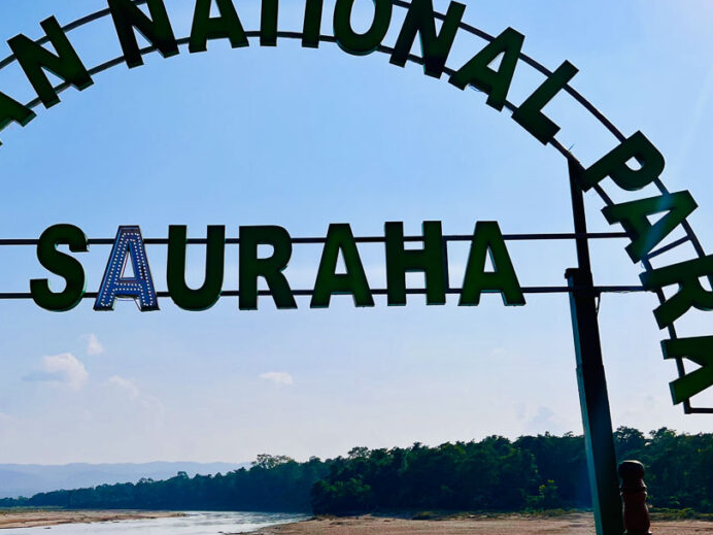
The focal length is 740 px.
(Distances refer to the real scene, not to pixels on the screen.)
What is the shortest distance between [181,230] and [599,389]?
6157 mm

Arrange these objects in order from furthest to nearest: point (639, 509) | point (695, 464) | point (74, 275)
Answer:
point (695, 464)
point (74, 275)
point (639, 509)

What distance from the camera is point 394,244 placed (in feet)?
34.6

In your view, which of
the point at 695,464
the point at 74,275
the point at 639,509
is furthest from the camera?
the point at 695,464

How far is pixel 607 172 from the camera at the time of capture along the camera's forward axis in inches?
431

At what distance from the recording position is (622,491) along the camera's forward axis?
6694mm

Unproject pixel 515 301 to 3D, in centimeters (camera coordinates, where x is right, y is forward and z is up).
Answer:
(221, 1053, -48)

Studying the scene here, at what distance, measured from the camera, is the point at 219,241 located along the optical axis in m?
10.5

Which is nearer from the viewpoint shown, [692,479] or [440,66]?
[440,66]

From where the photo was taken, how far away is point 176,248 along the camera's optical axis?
34.4 ft

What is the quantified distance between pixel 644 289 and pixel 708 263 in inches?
35.1

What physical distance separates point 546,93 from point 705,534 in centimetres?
5225

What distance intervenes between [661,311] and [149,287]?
7.12 metres

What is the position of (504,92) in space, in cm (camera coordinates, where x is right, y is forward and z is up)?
(219, 1130, 262)

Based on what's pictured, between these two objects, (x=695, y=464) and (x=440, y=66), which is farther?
(x=695, y=464)

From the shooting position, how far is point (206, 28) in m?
11.1

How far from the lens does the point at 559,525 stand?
68913 mm

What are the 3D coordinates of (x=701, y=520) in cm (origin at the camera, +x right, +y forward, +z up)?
(2950, 6570, -2174)

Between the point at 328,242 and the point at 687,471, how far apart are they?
253ft

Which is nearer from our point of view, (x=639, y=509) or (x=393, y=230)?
(x=639, y=509)

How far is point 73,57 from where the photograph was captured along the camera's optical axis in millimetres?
10824

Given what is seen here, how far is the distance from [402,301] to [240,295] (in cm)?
228

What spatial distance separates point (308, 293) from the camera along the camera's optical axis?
34.3 ft
